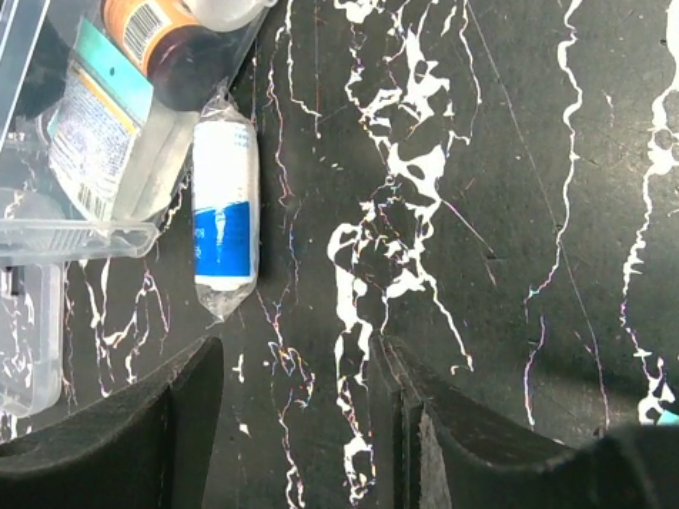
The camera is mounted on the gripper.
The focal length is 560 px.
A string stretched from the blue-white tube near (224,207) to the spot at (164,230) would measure 8.4cm.
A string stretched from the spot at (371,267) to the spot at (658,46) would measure 13.9cm.
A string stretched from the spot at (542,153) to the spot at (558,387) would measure 9.1cm.
